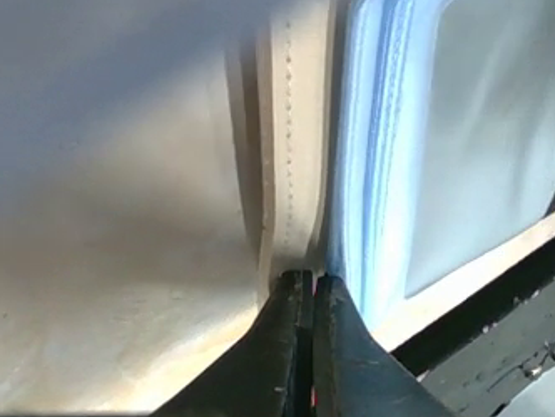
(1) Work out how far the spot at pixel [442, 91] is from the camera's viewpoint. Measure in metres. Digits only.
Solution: 0.122
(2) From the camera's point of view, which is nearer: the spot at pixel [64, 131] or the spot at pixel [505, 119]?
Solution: spot at pixel [64, 131]
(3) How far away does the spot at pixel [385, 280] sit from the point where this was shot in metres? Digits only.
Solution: 0.155
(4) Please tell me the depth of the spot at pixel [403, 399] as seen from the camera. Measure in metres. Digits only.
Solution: 0.082
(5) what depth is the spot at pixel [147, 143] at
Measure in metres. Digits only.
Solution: 0.101
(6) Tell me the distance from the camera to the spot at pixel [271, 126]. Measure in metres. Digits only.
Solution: 0.112
